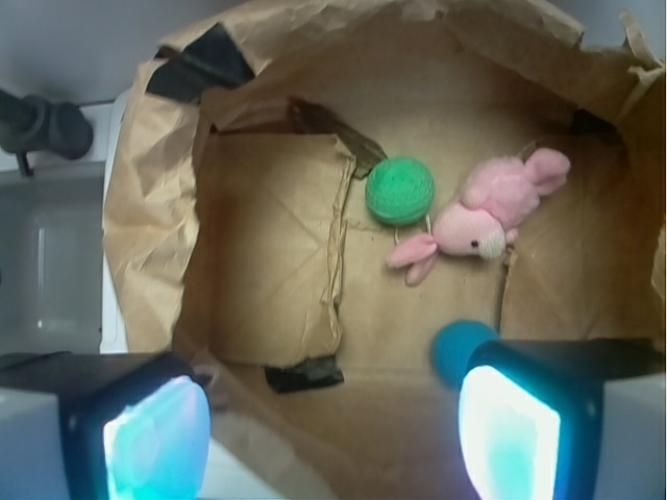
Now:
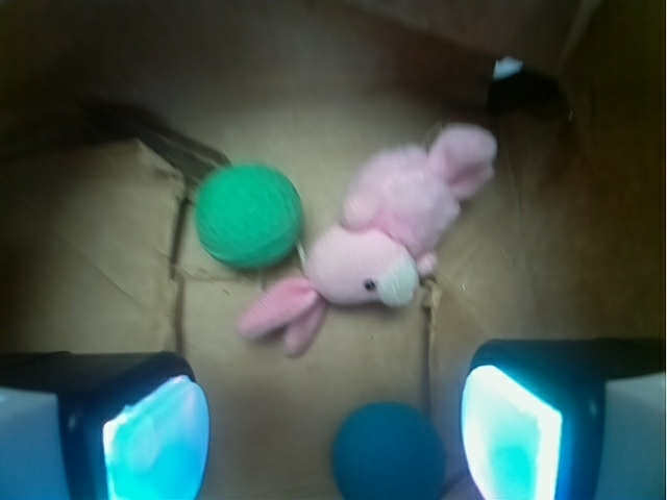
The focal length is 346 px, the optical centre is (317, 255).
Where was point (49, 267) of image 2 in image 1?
[258, 209]
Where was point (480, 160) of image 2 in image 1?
[558, 173]
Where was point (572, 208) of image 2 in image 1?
[620, 211]
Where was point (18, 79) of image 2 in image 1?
[260, 85]
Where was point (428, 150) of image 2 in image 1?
[525, 162]
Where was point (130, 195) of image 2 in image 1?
[317, 168]
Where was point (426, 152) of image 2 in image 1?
[523, 163]
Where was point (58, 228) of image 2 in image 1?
[266, 184]
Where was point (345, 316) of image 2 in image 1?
[448, 263]
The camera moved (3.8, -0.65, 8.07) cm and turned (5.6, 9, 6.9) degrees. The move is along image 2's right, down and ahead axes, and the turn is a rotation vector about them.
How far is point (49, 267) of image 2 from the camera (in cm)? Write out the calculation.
In image 1: (258, 209)
Lens distortion: too large to triangulate
Depth ≈ 14.0 cm
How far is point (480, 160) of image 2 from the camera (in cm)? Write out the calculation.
In image 1: (558, 173)
Lens distortion: too large to triangulate
Depth ≈ 11.0 cm
